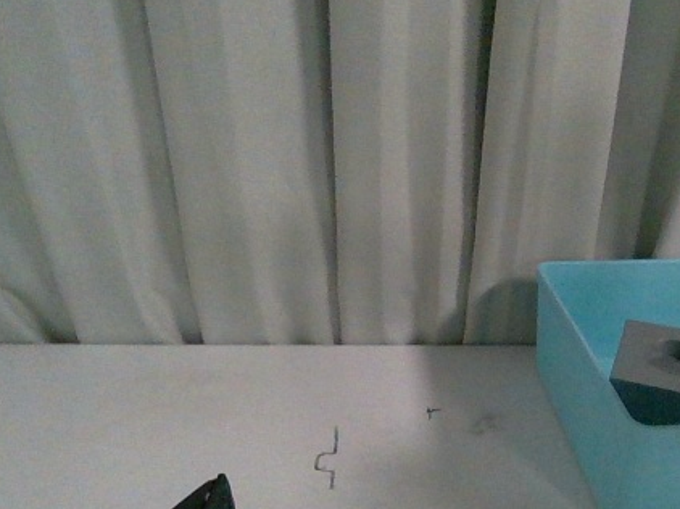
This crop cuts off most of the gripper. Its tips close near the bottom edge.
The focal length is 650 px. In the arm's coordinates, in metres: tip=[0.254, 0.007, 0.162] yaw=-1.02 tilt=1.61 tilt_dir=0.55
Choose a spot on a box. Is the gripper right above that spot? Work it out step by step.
Box: at (661, 479)
Going straight down, the gripper lands: below the picture
Gap right in the picture ≈ 0.145 m
Gap up in the picture ≈ 0.231 m
Picture right, in the arm's axes = (cos(yaw), sin(yaw)) = (cos(-1.02), sin(-1.02)) = (0.523, -0.852)
Picture up, in the arm's axes = (-sin(yaw), cos(yaw)) = (0.852, 0.523)
Move = gap right × picture right + gap up × picture up = 0.145 × (0.523, -0.852) + 0.231 × (0.852, 0.523) = (0.273, -0.003) m
Goal = tip + move = (0.254, 0.007) + (0.273, -0.003) = (0.527, 0.004) m
Length of the move = √(0.273² + (-0.003)²) = 0.273 m
Lined up (within 0.02 m)? 0.273 ≥ 0.02, so no
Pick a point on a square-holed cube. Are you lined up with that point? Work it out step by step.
Square-holed cube: at (675, 374)
Going straight down, the gripper lands: below the picture
Gap right in the picture ≈ 0.184 m
Gap up in the picture ≈ 0.327 m
Picture right, in the arm's axes = (cos(yaw), sin(yaw)) = (cos(-1.02), sin(-1.02)) = (0.523, -0.852)
Picture up, in the arm's axes = (-sin(yaw), cos(yaw)) = (0.852, 0.523)
Move = gap right × picture right + gap up × picture up = 0.184 × (0.523, -0.852) + 0.327 × (0.852, 0.523) = (0.375, 0.014) m
Goal = tip + move = (0.254, 0.007) + (0.375, 0.014) = (0.629, 0.021) m
Length of the move = √(0.375² + 0.014²) = 0.375 m
Lined up (within 0.02 m)? 0.375 ≥ 0.02, so no
